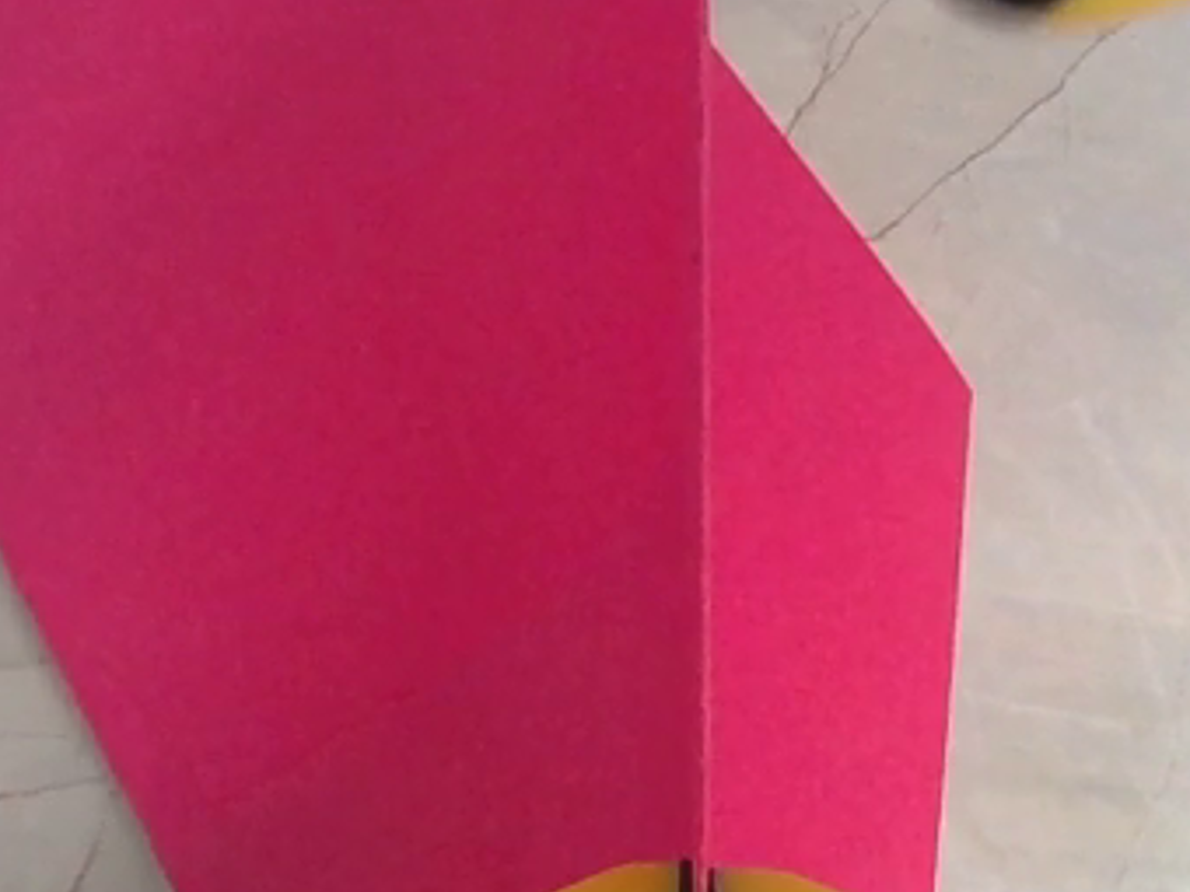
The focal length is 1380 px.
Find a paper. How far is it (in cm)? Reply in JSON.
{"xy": [232, 85], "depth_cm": 14.1}
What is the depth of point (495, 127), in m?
0.15
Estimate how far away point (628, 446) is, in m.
0.14
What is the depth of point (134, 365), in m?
0.13
